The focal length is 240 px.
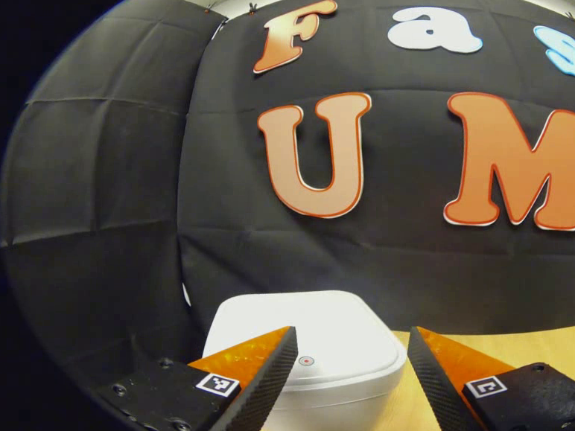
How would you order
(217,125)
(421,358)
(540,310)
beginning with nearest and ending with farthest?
1. (421,358)
2. (540,310)
3. (217,125)

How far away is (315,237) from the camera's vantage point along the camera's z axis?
0.646 metres

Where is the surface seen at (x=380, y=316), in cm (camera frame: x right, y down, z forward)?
(25.8, 34.4, 60.4)

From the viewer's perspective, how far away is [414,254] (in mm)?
492

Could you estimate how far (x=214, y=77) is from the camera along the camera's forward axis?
698 millimetres

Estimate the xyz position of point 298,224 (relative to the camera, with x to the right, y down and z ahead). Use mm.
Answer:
(29, 28, 661)

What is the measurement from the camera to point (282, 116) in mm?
589

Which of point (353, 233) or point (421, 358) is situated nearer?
point (421, 358)

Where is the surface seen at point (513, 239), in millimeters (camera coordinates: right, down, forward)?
(479, 60, 339)

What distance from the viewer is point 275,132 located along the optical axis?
0.616m

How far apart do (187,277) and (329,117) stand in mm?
750

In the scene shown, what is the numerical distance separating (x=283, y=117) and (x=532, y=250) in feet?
2.386

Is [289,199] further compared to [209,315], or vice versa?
[209,315]

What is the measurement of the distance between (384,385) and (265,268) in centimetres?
58.2

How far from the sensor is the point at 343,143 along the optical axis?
0.488m

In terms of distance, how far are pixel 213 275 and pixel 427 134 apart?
79.0 cm

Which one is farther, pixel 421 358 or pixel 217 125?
pixel 217 125

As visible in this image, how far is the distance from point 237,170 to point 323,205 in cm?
29.7

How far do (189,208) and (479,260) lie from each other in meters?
0.853

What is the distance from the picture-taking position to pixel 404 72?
399mm

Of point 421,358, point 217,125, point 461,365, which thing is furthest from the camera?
point 217,125

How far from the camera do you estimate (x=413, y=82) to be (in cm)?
39.1

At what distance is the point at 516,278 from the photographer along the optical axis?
0.340m
